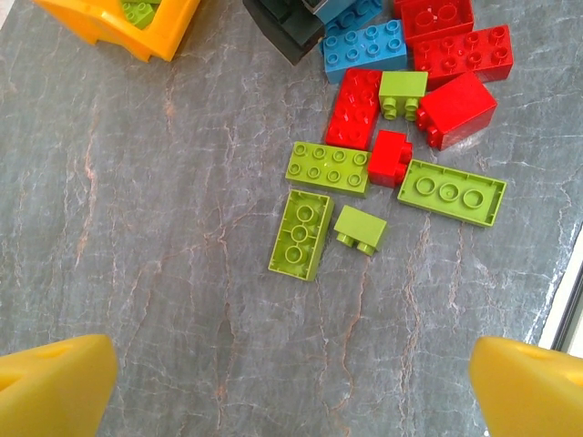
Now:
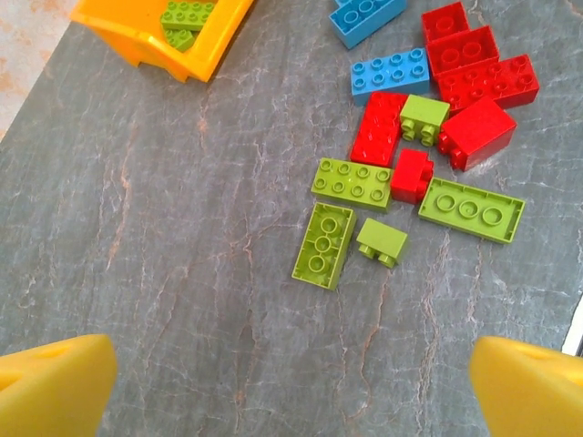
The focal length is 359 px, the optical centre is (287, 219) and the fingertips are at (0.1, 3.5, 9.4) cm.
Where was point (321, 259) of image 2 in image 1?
[298, 249]
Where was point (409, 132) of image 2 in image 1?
[391, 110]
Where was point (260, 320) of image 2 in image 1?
[238, 313]
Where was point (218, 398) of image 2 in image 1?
[198, 394]
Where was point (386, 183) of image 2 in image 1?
[364, 167]
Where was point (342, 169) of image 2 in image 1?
[318, 153]
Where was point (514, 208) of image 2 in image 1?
[495, 190]
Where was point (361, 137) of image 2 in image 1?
[336, 118]
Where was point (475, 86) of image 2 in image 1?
[449, 55]
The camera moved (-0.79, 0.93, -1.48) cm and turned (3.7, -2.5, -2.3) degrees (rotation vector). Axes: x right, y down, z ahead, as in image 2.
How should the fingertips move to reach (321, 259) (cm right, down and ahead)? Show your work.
Same point in image 1: (298, 249)
Lens distortion: small, but the parallax is too slight for a reliable depth
Estimated depth ≈ 28.9 cm
Right of the camera = (x − centre x) × depth / focal length = (321 − 287) × 28.9 / 359 = 2.7 cm
Down from the camera = (y − centre y) × depth / focal length = (259 − 219) × 28.9 / 359 = 3.2 cm
Offset = (right, down, depth) − fingertips = (2.7, 3.2, 28.9) − (0.1, 3.5, 9.4) = (2.6, -0.3, 19.5) cm
Would the fingertips close on that exact spot? no
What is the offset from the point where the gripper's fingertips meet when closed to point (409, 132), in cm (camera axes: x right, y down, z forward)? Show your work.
Same point in image 1: (391, 110)
Lens distortion: small
Without the rotation = (391, 110) rotated by (-3.7, 2.5, 2.3) degrees = (410, 138)
Disparity in y = 138 − 132 = 6 px, too small to triangulate
Estimated depth ≈ 28.8 cm
Right of the camera = (x − centre x) × depth / focal length = (409 − 287) × 28.8 / 359 = 9.8 cm
Down from the camera = (y − centre y) × depth / focal length = (132 − 219) × 28.8 / 359 = -7.0 cm
Offset = (right, down, depth) − fingertips = (9.8, -7.0, 28.8) − (0.1, 3.5, 9.4) = (9.7, -10.5, 19.4) cm
Would the fingertips close on that exact spot? no
